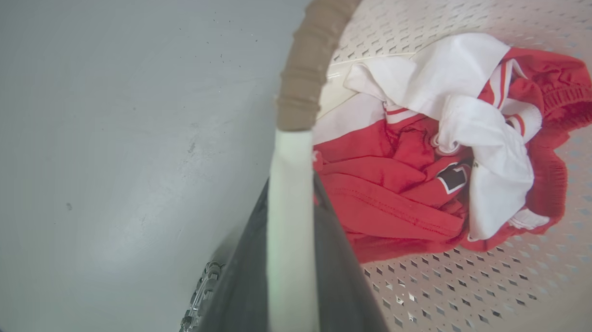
the surface at (424, 165)-the surface at (470, 11) closer to camera	The surface at (470, 11).
the surface at (379, 72) depth value	211 millimetres.
depth of the surface at (83, 227)	228 millimetres.
range to the surface at (188, 53)	212 millimetres.
the surface at (80, 87) depth (from camera)	206 millimetres.
the surface at (391, 217) depth	203 millimetres.
real distance the surface at (391, 217) to the surface at (379, 72)	130 millimetres.
